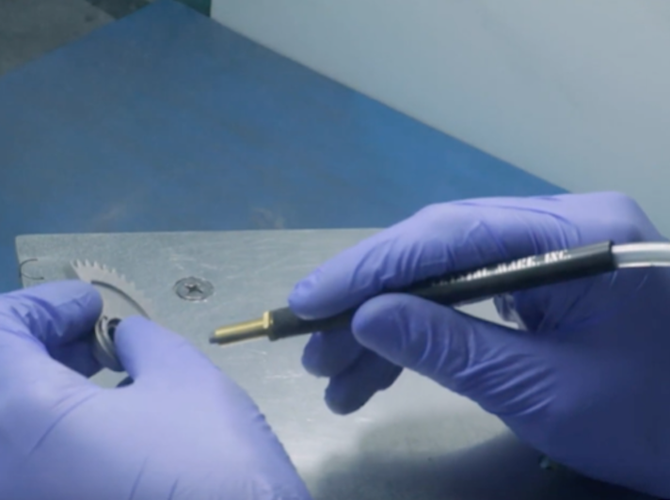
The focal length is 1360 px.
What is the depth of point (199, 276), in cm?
50.7
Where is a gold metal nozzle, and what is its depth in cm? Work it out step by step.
Position in the image: (243, 330)
Endpoints: (210, 340), (271, 322)
Apparent size = sqrt((271 - 210)**2 + (340 - 322)**2) = 64 px
Real size ~ 2.0 cm
Depth = focal length * real size / apparent size = 1360 * 2.0 / 64 = 42.5 cm
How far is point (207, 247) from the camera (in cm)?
52.2
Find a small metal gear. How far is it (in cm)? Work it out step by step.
Position in the image: (112, 307)
Endpoints: (105, 266), (119, 371)
Apparent size = sqrt((119 - 105)**2 + (371 - 266)**2) = 106 px
Real size ~ 3.7 cm
Depth = focal length * real size / apparent size = 1360 * 3.7 / 106 = 47.5 cm
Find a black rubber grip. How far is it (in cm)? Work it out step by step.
Position in the image: (474, 283)
Endpoints: (271, 329), (613, 255)
Apparent size = sqrt((613 - 271)**2 + (329 - 255)**2) = 350 px
Real size ~ 10.8 cm
Depth = focal length * real size / apparent size = 1360 * 10.8 / 350 = 42.0 cm
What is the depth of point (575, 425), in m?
0.441
